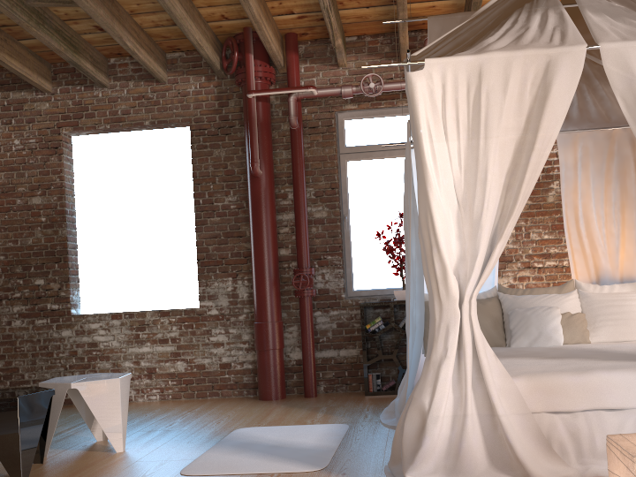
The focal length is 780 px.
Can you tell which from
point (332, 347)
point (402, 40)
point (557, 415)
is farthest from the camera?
point (332, 347)

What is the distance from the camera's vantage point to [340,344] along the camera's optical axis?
735cm

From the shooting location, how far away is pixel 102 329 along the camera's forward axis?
7654 millimetres

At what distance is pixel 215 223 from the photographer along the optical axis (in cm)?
758

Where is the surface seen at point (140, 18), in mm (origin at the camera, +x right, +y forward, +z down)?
(-1529, 6863, -1892)

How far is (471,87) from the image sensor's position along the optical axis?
3840 millimetres

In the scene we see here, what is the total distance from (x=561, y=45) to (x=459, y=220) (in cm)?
97

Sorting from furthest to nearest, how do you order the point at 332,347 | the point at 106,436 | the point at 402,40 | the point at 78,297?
the point at 78,297
the point at 332,347
the point at 402,40
the point at 106,436

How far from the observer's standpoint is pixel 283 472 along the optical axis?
421cm

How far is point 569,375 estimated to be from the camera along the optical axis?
386 cm

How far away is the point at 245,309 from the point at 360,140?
1962 millimetres

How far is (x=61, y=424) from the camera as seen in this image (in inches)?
254

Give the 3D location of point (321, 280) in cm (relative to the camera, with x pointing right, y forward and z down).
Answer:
(3, 741, 40)

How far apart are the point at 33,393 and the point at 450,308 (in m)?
2.48

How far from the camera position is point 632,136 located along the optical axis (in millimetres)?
5886

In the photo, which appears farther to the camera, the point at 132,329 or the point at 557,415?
the point at 132,329

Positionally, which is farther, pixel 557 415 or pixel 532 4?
pixel 532 4

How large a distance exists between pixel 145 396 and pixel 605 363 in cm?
480

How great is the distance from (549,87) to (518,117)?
0.65 ft

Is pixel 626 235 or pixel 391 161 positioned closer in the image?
pixel 626 235

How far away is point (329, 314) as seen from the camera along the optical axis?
7.39 meters

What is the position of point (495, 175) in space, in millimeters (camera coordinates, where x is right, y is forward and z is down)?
(861, 3787, -306)

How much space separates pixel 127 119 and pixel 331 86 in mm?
2024
